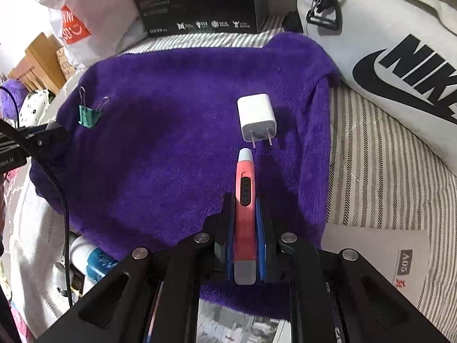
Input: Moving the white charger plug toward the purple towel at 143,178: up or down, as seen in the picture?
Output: Down
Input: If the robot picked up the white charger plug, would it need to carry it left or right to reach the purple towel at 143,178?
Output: Left
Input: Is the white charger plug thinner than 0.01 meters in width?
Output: No
